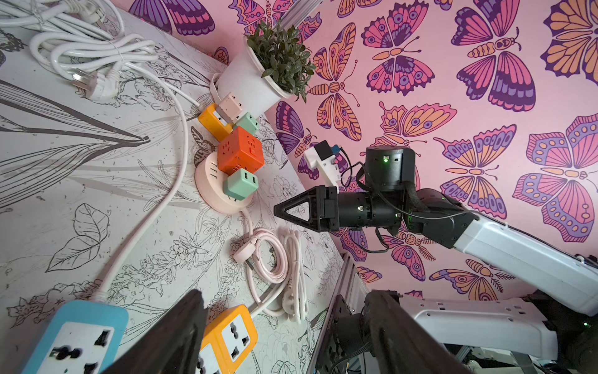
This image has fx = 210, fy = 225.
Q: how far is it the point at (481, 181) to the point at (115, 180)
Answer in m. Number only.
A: 0.775
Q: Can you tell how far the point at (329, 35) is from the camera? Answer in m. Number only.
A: 0.651
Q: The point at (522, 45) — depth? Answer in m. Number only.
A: 0.492
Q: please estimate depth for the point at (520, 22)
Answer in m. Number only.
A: 0.489
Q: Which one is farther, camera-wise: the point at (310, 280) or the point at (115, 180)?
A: point at (310, 280)
